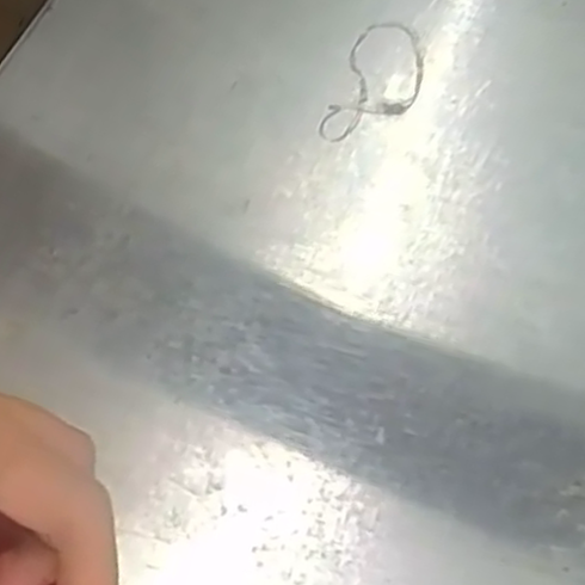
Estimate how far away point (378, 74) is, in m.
0.33
